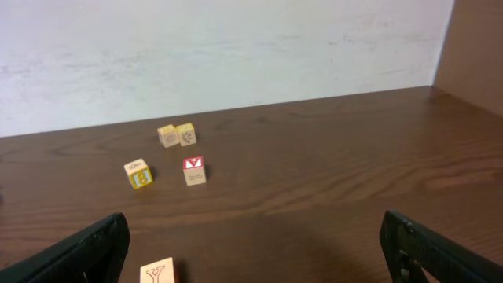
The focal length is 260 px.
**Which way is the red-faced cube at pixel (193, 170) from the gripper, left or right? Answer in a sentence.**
The answer is left.

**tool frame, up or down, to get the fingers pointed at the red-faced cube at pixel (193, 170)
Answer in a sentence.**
Shift down.

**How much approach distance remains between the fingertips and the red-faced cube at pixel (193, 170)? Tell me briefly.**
246 millimetres forward.

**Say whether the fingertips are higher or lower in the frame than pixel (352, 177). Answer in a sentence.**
The fingertips are lower in the frame.

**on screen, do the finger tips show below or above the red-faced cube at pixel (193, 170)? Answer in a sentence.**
The finger tips appear below the red-faced cube at pixel (193, 170) in the image.

